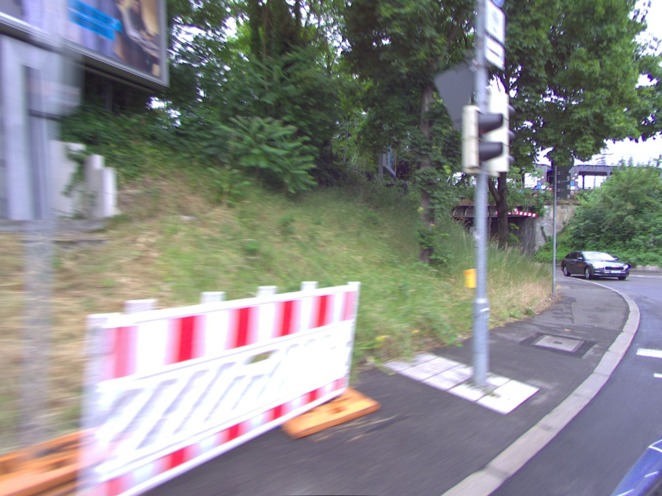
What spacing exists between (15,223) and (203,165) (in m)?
3.76

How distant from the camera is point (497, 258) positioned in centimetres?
1004

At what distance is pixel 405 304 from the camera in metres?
6.56

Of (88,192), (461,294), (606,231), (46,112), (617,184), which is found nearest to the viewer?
(46,112)

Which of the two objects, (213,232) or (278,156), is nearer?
(213,232)

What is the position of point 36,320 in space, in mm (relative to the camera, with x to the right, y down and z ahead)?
(-2768, 650, 3872)

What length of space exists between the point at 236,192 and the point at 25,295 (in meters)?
4.27

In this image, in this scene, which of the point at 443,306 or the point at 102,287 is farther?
the point at 443,306

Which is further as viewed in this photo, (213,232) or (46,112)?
(213,232)

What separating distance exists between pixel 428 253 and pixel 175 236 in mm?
5278

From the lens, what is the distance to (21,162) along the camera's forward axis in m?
5.77

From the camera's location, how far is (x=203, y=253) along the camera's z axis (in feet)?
19.7

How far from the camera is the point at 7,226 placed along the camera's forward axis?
5.48 m

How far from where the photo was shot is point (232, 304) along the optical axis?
5184 mm

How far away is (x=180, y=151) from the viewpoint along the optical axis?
8.74m

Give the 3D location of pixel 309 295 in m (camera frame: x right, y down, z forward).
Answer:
(-0.29, 0.63, 5.71)

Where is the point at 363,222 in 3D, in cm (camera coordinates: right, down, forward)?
(82, -60, 1030)

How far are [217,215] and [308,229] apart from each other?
1782 millimetres

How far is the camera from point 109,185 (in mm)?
6549

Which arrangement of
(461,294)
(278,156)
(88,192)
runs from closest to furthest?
(88,192) → (461,294) → (278,156)

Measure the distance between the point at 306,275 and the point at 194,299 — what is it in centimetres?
247

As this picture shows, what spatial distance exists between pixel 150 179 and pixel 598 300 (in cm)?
1141

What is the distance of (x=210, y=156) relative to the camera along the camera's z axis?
892 cm
